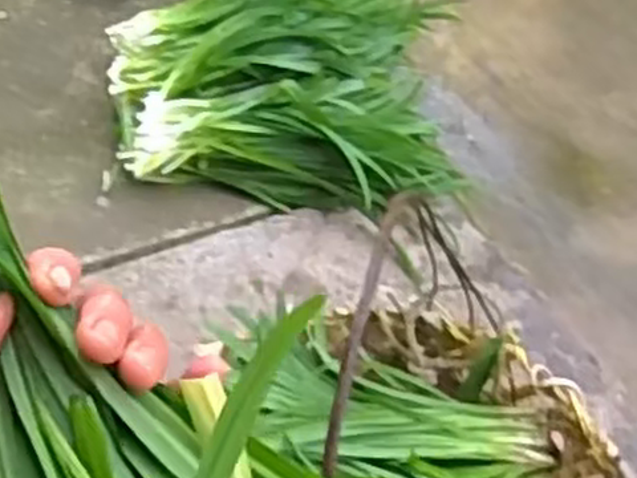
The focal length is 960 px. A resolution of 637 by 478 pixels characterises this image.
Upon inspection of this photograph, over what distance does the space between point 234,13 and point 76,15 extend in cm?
37.2

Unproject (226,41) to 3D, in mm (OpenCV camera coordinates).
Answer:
(-113, -241, 1162)

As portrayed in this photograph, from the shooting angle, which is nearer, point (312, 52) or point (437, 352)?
point (437, 352)

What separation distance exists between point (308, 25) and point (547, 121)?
389mm

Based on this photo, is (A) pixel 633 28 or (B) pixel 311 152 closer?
(B) pixel 311 152

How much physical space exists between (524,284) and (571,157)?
0.329 m

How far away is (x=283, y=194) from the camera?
113.8cm

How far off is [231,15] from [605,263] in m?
0.552

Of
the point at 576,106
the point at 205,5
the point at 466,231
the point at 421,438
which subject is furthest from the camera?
the point at 576,106

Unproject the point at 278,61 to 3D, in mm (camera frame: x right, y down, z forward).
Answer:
(-50, -219, 1177)

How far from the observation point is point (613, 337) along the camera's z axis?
1.095 m

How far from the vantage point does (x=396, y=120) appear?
115.5cm

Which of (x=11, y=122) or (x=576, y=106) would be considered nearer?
(x=11, y=122)

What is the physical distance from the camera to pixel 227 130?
44.39 inches

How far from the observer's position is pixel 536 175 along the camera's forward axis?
4.245 feet

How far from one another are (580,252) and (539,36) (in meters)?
0.445

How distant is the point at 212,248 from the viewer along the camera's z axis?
109.8 centimetres

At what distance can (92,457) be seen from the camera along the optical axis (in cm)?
32.7

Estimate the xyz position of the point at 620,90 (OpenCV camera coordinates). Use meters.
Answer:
(0.438, -0.216, 1.408)

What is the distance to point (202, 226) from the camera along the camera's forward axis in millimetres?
1120

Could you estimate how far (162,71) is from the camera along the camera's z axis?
117.1 cm

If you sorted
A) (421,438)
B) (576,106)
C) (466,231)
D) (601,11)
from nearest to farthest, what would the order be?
(421,438) → (466,231) → (576,106) → (601,11)

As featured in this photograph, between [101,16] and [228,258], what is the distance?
562 millimetres
